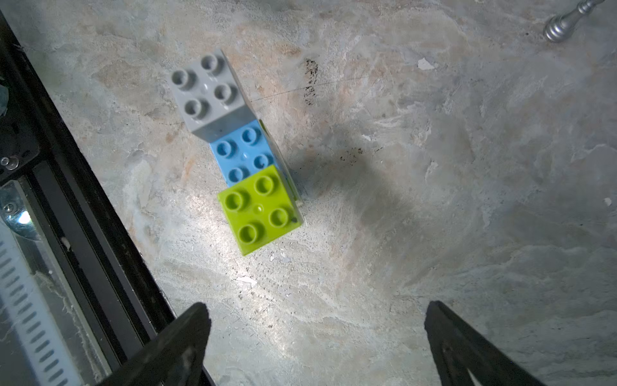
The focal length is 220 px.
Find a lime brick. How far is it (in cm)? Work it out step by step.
Location: (262, 213)
Endpoints: (243, 179), (275, 239)
Apparent span = √((275 − 243)² + (239 − 179)²) = 68 px
Real span ≈ 3.1 cm
Distance = focal length × real span ÷ apparent span = 220 × 3.1 ÷ 68 = 10.0 cm
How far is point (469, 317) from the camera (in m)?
0.230
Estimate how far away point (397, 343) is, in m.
0.229
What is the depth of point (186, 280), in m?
0.243
